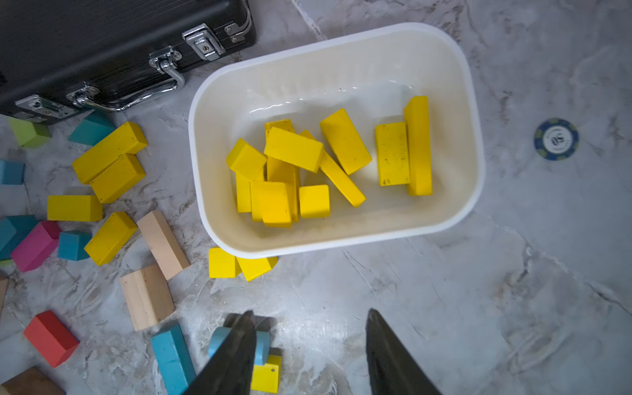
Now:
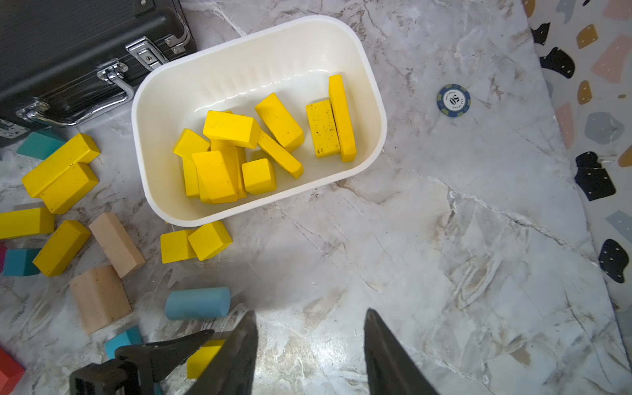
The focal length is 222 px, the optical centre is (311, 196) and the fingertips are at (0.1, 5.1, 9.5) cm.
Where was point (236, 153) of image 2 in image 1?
[294, 174]
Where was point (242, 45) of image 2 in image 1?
[317, 52]
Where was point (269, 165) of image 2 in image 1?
[329, 193]
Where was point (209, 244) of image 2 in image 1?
[258, 268]
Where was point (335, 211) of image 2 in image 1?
[391, 247]
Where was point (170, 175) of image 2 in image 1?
[222, 189]
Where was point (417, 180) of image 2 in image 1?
[491, 228]
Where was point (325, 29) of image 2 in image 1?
[423, 41]
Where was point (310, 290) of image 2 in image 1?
[353, 324]
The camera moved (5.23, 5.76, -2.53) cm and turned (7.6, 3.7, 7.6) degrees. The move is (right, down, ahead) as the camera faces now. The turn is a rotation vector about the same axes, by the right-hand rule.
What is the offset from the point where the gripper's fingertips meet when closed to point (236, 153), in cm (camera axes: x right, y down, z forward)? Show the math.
In image 1: (294, 174)
Lens distortion: small
Corrected for the turn = (294, 174) rotated by (-7.6, -3.7, -7.6) degrees = (279, 207)
Parallax in y = 207 - 153 = 54 px
Pixels from centre = 207 - 196 = 11 px
Depth = (focal length * move down - pixels from centre * move ahead) / parallax = (222 * 5.76 - 11 * (-2.53)) / 54 = (1278.72 - (-27.83)) / 54 = 1306.55 / 54 = 24.2 cm
Right of the camera ~ -8.2 cm
Down from the camera ~ -4.3 cm
From the fingertips = (right, down, depth) - fingertips = (-8.2, -4.3, 24.2) - (0.1, 5.1, 9.5) = (-8.3, -9.4, 14.7) cm
Is that point where the fingertips would close? no
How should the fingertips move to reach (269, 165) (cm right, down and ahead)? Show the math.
In image 1: (329, 193)
Lens distortion: small
Corrected for the turn = (329, 193) rotated by (-7.6, -3.7, -7.6) degrees = (316, 221)
Parallax in y = 221 - 165 = 56 px
Pixels from centre = 221 - 196 = 25 px
Depth = (focal length * move down - pixels from centre * move ahead) / parallax = (222 * 5.76 - 25 * (-2.53)) / 56 = (1278.72 - (-63.25)) / 56 = 1341.97 / 56 = 24.0 cm
Right of the camera ~ -4.5 cm
Down from the camera ~ -3.1 cm
From the fingertips = (right, down, depth) - fingertips = (-4.5, -3.1, 24.0) - (0.1, 5.1, 9.5) = (-4.6, -8.2, 14.5) cm
Is that point where the fingertips would close? no
